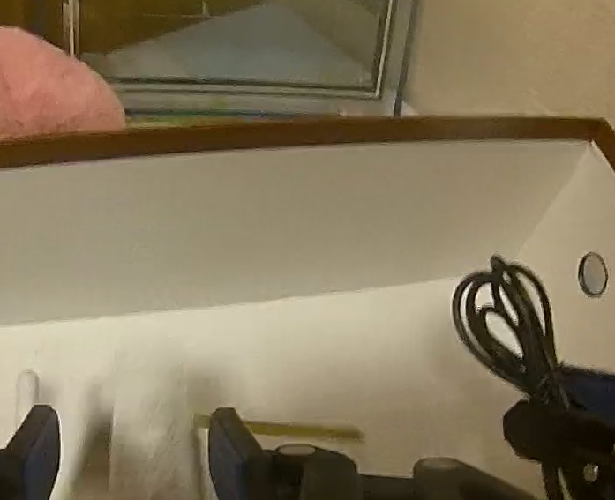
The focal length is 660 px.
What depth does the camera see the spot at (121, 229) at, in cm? 24.1 centimetres.
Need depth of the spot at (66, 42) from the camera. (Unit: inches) 12.8 inches.
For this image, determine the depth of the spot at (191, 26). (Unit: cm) 34.4 centimetres.
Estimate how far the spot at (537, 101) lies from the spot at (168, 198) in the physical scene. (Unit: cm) 24.6 centimetres.
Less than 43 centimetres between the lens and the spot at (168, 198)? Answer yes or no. Yes.
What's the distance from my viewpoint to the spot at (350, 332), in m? 0.317 metres.
